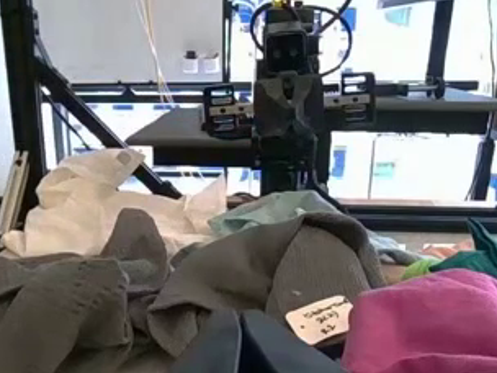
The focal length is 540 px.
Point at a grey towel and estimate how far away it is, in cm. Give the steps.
Pixel: (286, 264)
Opposite edges: (147, 314), (369, 240)
Apparent size = √((369 − 147)² + (314 − 240)²) = 234 px
True size ≈ 19.6 cm
Depth = focal length × true size ÷ apparent size = 540 × 19.6 ÷ 234 = 45.2 cm
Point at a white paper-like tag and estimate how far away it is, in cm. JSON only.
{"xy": [319, 321], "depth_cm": 39.3}
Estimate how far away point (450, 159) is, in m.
3.090
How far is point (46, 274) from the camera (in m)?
0.396
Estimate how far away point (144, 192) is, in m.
0.782
